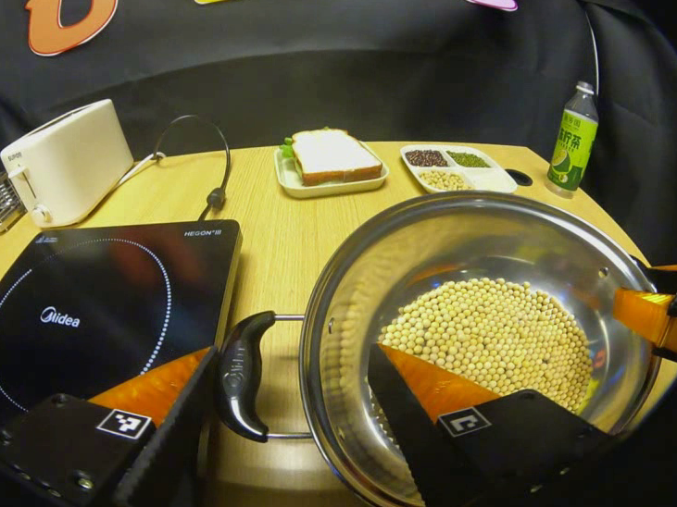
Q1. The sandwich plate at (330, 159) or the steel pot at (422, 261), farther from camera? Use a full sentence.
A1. Of the two, the sandwich plate at (330, 159) and the steel pot at (422, 261), the farther is the sandwich plate.

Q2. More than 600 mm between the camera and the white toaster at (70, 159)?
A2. No

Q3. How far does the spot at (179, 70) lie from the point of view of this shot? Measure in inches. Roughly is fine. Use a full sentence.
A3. In this image, the depth of the spot at (179, 70) is roughly 16 in.

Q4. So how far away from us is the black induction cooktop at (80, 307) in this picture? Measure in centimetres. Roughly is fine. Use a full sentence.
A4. From where the picture was taken, the black induction cooktop at (80, 307) is about 15 cm away.

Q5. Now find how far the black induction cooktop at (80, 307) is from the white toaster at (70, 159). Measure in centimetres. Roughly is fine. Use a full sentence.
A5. The white toaster at (70, 159) and the black induction cooktop at (80, 307) sit about 28 cm from each other.

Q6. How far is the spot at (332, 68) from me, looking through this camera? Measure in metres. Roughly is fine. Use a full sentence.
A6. The range from the camera to the spot at (332, 68) is 0.47 m.

